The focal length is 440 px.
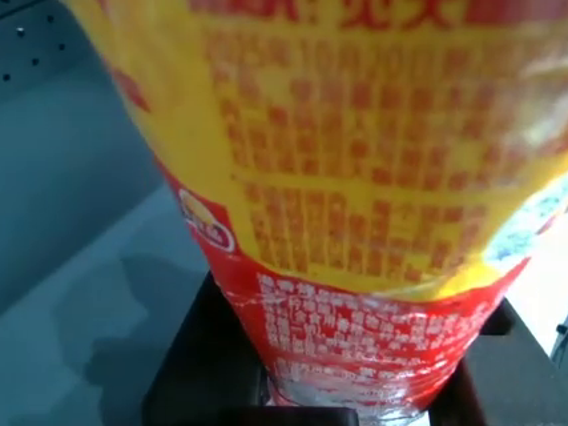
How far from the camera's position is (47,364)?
0.226 meters

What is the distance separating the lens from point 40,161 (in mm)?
302

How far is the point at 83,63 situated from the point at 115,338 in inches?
9.56

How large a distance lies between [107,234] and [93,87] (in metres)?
0.144

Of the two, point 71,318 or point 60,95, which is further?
point 60,95

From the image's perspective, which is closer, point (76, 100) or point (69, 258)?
point (69, 258)

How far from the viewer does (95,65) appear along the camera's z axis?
0.368 meters

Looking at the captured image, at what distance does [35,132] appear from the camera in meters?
0.317

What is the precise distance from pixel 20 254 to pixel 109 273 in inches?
2.10

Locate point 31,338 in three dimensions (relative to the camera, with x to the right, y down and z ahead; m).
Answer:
(-0.133, 0.066, 0.232)

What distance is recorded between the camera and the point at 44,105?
334 mm

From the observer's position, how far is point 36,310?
241 millimetres

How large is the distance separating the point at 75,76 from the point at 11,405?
0.251 m

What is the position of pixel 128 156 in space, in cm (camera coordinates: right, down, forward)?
(-10.8, -3.9, 31.0)

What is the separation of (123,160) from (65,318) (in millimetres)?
116

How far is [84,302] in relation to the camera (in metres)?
0.246

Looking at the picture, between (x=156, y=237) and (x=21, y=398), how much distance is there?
0.107 metres

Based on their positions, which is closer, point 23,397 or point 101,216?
point 23,397

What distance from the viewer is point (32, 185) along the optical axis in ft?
0.951

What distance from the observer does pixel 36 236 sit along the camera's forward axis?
268 millimetres

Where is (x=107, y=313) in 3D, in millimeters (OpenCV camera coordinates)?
(-98, 56, 244)
